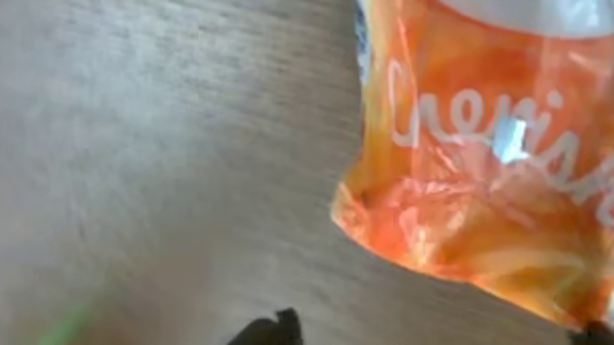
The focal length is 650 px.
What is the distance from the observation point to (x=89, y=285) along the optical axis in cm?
23.6

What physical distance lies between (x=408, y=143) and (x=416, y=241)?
14mm

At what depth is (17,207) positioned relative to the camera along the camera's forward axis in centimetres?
22.7

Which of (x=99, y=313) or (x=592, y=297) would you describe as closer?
(x=592, y=297)

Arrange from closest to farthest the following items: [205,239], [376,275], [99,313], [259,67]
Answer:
[259,67] → [376,275] → [205,239] → [99,313]

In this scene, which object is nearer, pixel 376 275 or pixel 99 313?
pixel 376 275

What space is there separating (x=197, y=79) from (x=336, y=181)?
38 millimetres

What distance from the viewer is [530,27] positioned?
0.228 ft

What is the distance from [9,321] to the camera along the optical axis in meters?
0.292

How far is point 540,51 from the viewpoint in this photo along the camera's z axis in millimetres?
70

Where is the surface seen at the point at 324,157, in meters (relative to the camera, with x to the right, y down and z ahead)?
(0.004, -0.003, 0.142)

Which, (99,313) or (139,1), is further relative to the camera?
(99,313)

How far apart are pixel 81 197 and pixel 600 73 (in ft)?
0.544

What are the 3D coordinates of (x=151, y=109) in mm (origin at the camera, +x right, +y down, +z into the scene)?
(-36, -15, 162)

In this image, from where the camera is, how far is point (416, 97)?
80 mm

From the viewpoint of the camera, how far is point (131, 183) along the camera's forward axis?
0.609 ft

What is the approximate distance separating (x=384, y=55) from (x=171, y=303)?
6.08 inches

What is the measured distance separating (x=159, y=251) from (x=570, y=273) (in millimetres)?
140

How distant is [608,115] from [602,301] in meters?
0.028

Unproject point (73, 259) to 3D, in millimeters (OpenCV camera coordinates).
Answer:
(-74, 28, 230)

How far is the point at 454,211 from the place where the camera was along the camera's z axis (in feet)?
0.275

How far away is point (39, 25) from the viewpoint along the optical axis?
163mm

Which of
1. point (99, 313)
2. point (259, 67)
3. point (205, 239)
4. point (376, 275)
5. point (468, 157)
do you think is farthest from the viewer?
point (99, 313)
